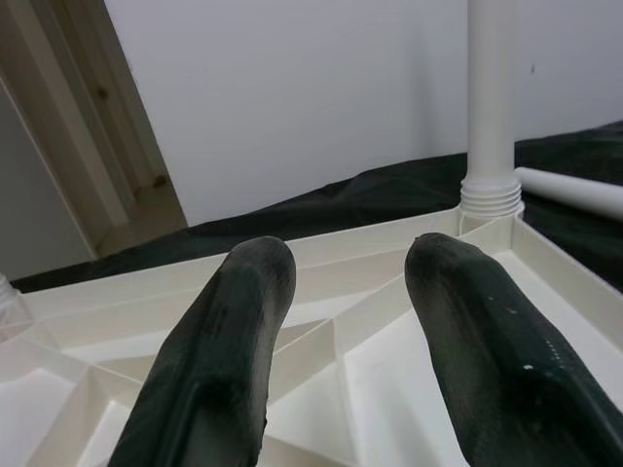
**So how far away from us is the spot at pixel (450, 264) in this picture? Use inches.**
Maybe 3.0 in.

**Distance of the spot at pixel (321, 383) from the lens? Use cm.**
Maybe 21.2 cm.

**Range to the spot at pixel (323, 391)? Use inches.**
Its depth is about 8.1 in.

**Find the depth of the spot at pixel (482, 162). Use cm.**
It's roughly 31.4 cm from the lens.

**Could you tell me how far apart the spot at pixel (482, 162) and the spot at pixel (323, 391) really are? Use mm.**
Close to 218 mm.

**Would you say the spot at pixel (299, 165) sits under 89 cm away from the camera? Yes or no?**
yes

